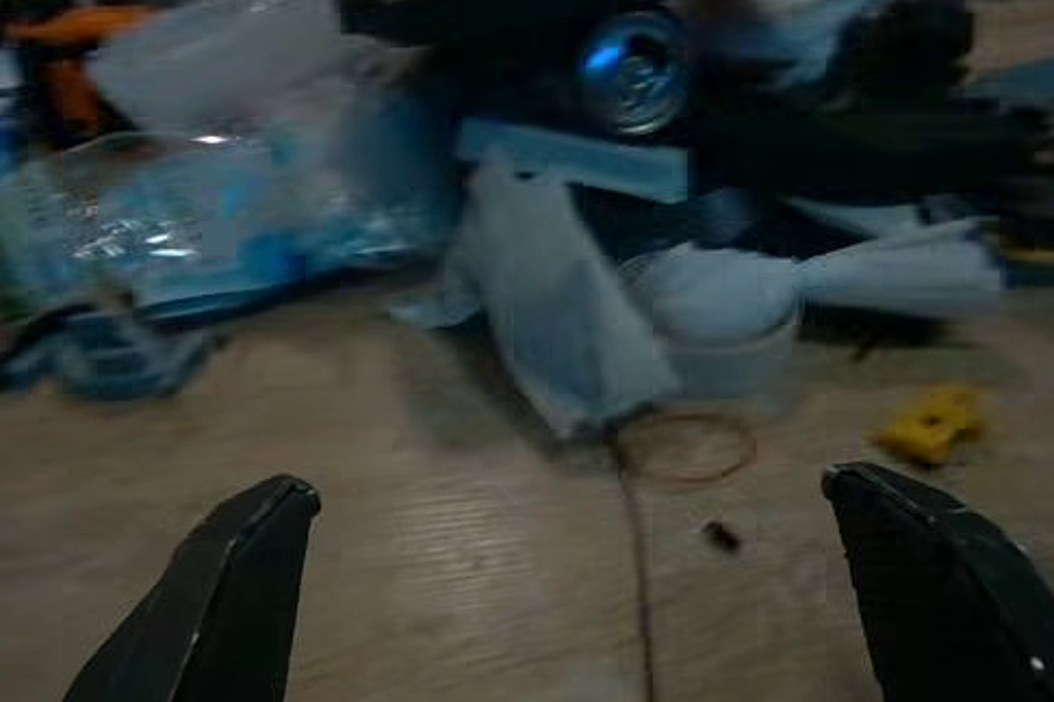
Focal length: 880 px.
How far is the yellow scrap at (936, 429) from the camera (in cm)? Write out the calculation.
Physical size ≈ 2.3 cm
Opposite edges: (915, 401), (952, 449)
Size in the image = √((952 - 915)² + (449 - 401)²) = 61 px
Depth = focal length × physical size / size in the image = 880 × 2.3 / 61 = 33.2 cm
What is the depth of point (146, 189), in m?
0.438
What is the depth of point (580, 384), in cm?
32.6
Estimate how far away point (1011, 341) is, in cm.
37.6
